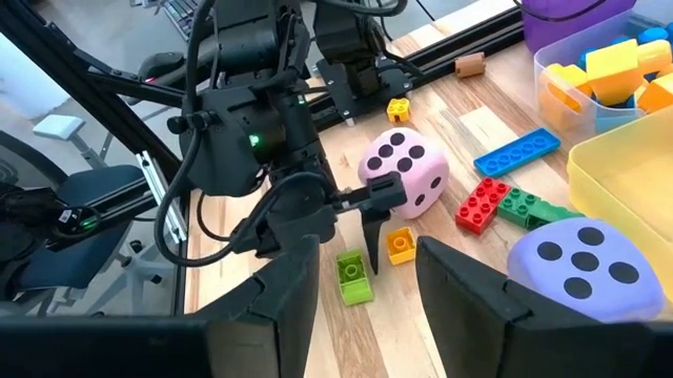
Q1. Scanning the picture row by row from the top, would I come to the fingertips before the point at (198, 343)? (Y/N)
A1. Y

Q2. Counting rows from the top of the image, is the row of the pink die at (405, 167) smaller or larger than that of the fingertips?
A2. smaller

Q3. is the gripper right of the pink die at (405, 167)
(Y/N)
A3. N

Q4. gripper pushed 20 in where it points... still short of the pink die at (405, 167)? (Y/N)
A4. N

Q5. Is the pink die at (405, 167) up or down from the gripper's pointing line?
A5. down

